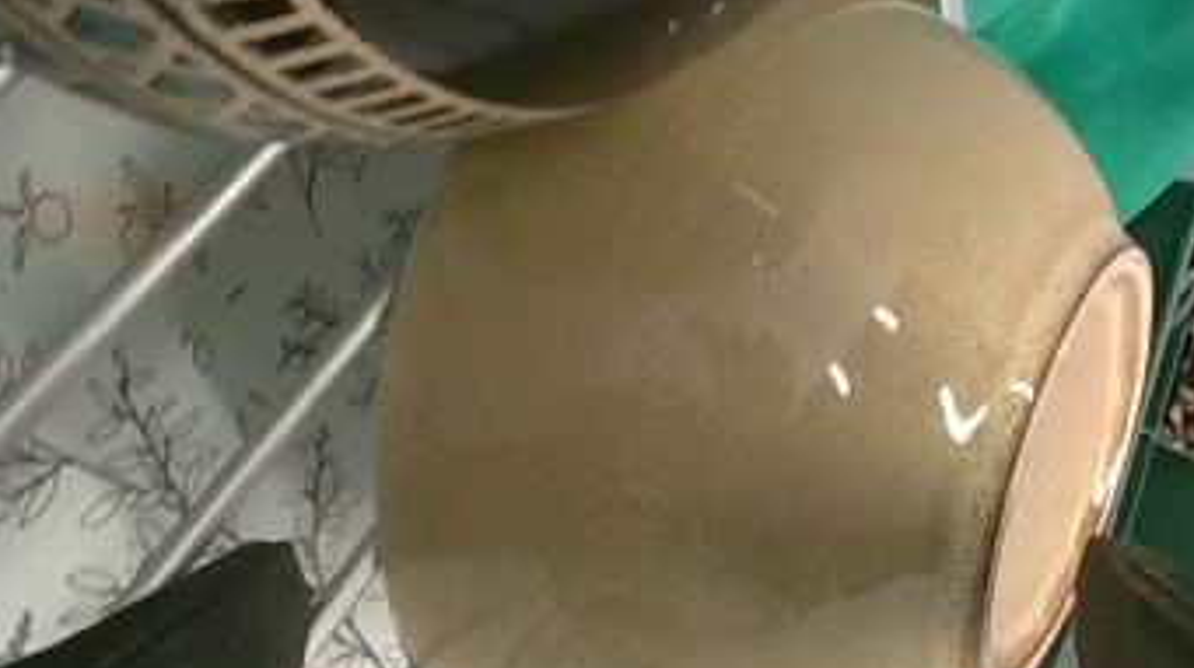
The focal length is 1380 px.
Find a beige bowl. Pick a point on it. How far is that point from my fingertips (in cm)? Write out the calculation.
Where the fingertips would meet: pixel (685, 570), depth ~ 14.9 cm
Beige bowl: pixel (772, 351), depth ~ 13.9 cm
Forward = object depth - fingertip depth = 13.9 - 14.9 = -1.0 cm
Right of the fingertips ~ 0.9 cm
Down from the fingertips ~ -2.3 cm
Distance = sqrt(forward**2 + right**2 + down**2) = sqrt((-1.0)**2 + 0.9**2 + (-2.3)**2) = 2.7 cm
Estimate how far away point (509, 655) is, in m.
0.156
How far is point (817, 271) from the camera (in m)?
0.140
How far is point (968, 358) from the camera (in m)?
0.143
